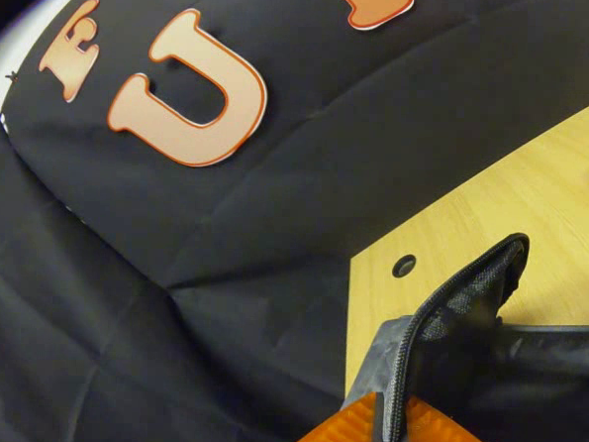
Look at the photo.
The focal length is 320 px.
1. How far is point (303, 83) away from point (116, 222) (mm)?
626 mm
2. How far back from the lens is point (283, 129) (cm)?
58.8 cm
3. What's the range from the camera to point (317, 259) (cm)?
77.4 cm
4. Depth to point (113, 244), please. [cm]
83.8 cm
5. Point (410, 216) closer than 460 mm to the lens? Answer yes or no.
No
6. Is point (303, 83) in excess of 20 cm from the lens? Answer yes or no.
Yes
